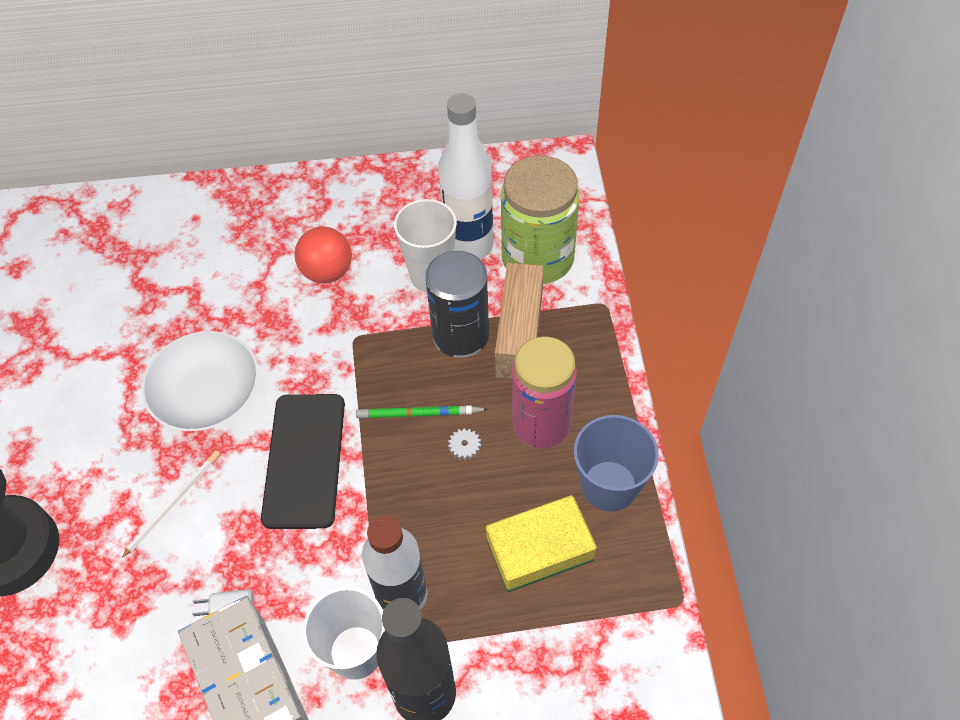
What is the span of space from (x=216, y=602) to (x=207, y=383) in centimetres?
26.5

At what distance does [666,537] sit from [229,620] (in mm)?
439

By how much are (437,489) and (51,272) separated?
56.9 centimetres

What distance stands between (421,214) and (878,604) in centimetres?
77.3

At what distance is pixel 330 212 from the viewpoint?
1.260 meters

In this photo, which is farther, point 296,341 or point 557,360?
point 296,341

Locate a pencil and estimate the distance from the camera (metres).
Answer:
(171,503), 1.043 metres

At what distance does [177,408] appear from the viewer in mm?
1107

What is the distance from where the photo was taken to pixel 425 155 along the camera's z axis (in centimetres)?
130.8

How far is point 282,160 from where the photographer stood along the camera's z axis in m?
1.331

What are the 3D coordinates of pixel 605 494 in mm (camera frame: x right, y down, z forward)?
(124, 133, 977)

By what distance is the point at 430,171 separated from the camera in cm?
129.3

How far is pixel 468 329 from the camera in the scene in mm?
1086

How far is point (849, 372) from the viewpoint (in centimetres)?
130.1

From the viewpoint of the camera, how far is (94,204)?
1278 mm

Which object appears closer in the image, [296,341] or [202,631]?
[202,631]

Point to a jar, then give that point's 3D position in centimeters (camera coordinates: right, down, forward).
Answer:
(540, 215), at (6.6, -15.8, 108.2)

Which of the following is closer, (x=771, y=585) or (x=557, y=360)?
(x=557, y=360)

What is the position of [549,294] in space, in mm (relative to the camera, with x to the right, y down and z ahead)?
(83, -78, 1183)
